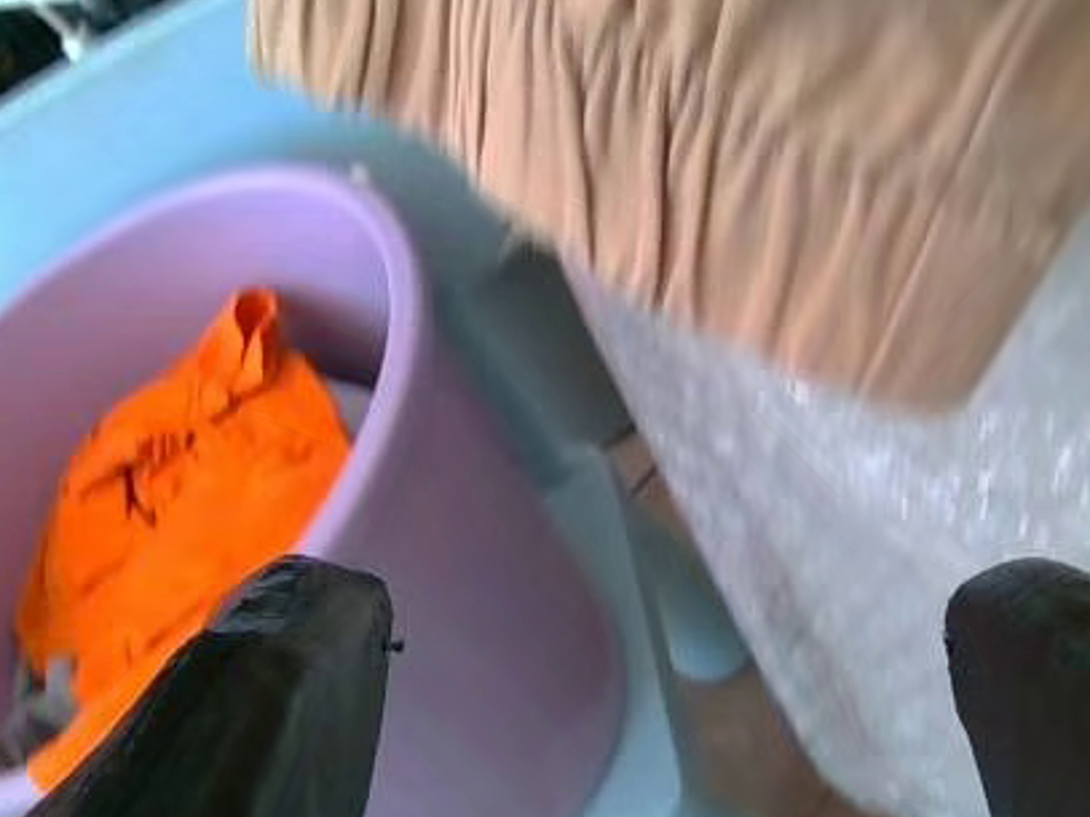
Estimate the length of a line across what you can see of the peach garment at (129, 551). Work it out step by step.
True span: about 20.4 cm
Opposite edges: (24, 659), (312, 367)
Span in the image = sqrt((312 - 24)^2 + (659 - 367)^2) = 410 px
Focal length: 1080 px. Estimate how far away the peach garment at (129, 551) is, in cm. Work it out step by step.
Depth = focal length * true span / span in the image = 1080 * 20.4 / 410 = 53.7 cm
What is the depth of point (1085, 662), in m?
0.079
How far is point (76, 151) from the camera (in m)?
0.535
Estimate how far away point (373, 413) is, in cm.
37.5
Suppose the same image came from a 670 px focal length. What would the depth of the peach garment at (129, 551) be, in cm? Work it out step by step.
Depth = focal length * true span / span in the image = 670 * 20.4 / 410 = 33.3 cm
